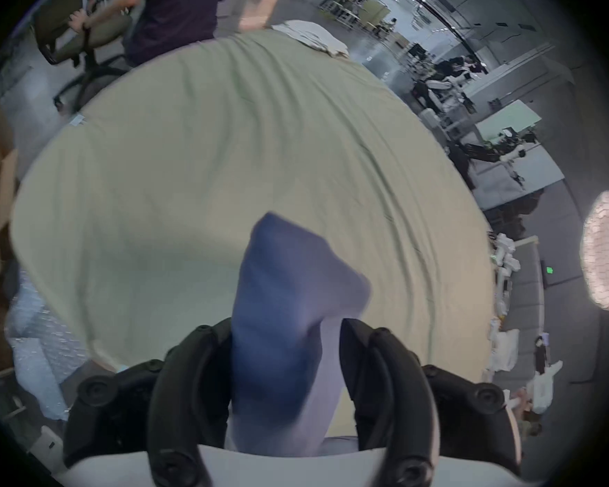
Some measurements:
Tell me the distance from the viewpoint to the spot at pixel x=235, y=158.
Somewhere near 10.5 in.
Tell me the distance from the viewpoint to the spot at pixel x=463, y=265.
Somewhere near 22.8 in.
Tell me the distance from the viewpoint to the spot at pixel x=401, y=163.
Somewhere near 19.4 in.
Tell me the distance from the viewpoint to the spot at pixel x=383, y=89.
Somewhere near 25.6 in.
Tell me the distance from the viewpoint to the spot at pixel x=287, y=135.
Somewhere near 12.7 in.
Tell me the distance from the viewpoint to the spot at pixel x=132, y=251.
Somewhere near 6.8 in.
